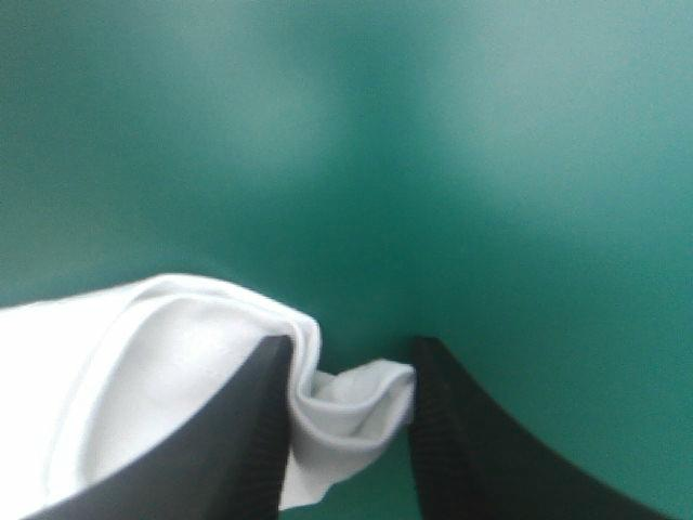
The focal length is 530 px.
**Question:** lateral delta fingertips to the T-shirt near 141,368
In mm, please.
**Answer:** Roughly 44 mm to the left.

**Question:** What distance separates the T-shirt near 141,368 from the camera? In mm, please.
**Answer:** The depth is 111 mm.

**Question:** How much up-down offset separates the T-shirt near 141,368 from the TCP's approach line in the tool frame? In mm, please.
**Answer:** 8 mm up relative to the gripper axis.

